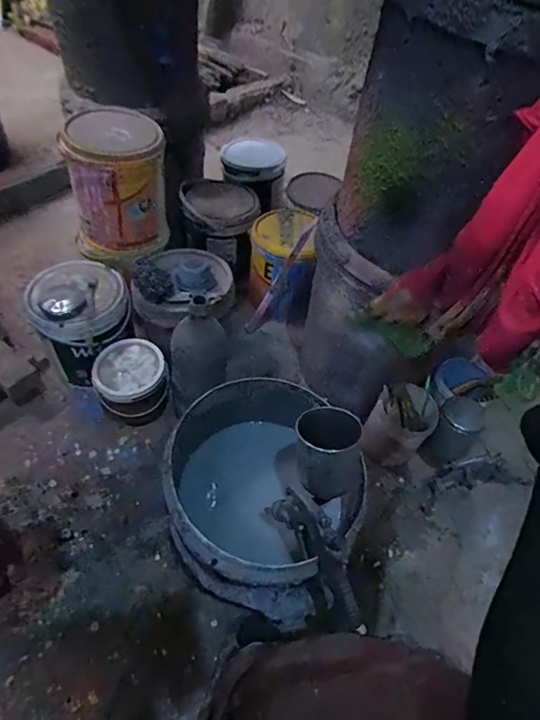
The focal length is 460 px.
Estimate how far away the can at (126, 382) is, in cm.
87.5
